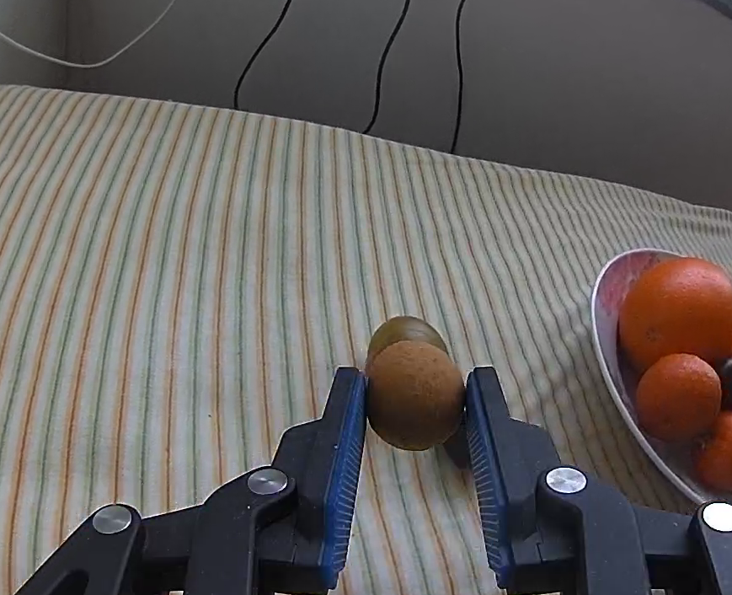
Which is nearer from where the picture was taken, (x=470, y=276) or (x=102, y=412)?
(x=102, y=412)

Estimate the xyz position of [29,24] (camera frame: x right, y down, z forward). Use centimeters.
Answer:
(-28.8, -21.4, 31.9)

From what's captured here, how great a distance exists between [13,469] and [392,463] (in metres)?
0.14

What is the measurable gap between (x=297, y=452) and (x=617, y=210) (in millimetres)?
344

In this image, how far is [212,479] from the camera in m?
0.17

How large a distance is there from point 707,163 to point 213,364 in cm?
66.4

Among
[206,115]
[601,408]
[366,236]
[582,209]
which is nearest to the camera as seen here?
[601,408]

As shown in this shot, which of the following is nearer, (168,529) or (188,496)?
(168,529)

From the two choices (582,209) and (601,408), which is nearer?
(601,408)

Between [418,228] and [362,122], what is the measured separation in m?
0.24

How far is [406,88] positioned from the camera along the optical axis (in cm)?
46.4

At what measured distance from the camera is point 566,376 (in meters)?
0.24

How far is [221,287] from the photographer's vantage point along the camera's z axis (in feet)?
0.73

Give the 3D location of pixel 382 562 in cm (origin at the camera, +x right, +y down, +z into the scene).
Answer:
(0.4, 9.1, 16.1)

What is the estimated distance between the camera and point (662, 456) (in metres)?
0.18

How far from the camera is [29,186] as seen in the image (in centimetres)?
22.2

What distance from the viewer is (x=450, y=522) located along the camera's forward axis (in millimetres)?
177

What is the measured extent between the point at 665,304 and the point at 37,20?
1.637 ft

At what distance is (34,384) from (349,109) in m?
0.39

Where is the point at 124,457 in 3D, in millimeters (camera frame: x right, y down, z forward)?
(-86, 57, 162)

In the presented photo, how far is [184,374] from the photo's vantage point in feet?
0.63

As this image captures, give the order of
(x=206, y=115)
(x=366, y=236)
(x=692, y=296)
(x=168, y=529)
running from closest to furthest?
(x=168, y=529) → (x=692, y=296) → (x=366, y=236) → (x=206, y=115)

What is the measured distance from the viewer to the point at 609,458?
212 millimetres
